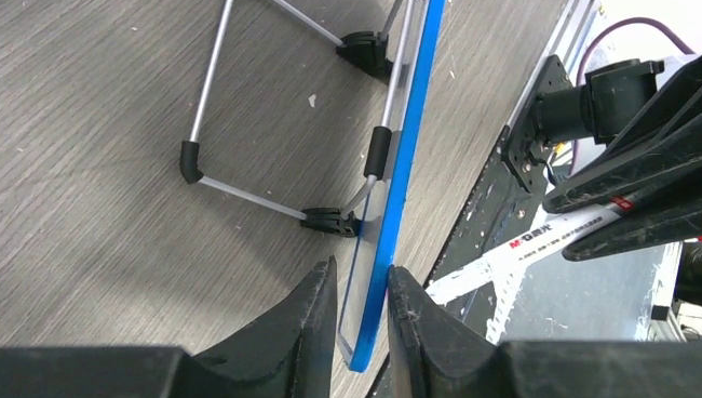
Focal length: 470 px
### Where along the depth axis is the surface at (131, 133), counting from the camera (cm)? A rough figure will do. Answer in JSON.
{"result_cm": 28}

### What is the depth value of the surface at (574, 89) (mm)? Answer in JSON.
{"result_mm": 536}

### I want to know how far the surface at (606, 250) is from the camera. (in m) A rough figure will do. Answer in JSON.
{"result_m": 0.15}

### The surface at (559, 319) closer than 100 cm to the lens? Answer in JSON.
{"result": true}

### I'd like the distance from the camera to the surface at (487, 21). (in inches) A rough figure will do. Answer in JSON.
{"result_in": 21}

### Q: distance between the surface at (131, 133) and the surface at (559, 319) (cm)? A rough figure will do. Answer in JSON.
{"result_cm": 54}

